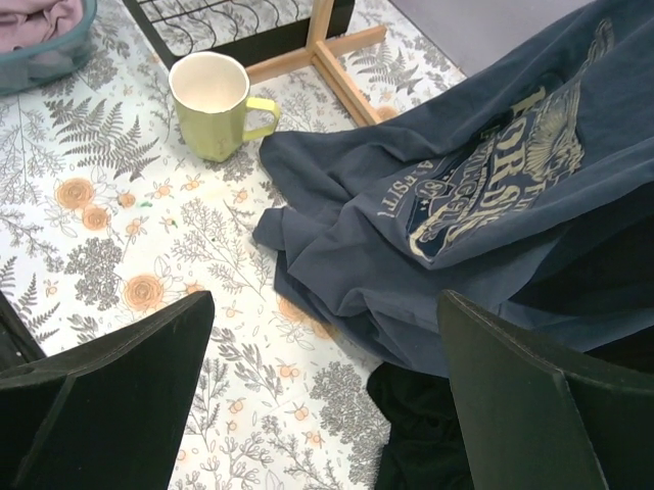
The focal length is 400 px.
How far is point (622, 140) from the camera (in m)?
0.273
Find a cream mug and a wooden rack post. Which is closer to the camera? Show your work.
Cream mug: at (209, 82), depth: about 44.3 cm
Wooden rack post: at (321, 50), depth: about 56.8 cm
Depths: 44.3 < 56.8
Answer: cream mug
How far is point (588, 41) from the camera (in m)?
0.339
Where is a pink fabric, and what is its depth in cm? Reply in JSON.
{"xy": [31, 22], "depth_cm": 48.5}
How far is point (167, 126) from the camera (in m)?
0.521
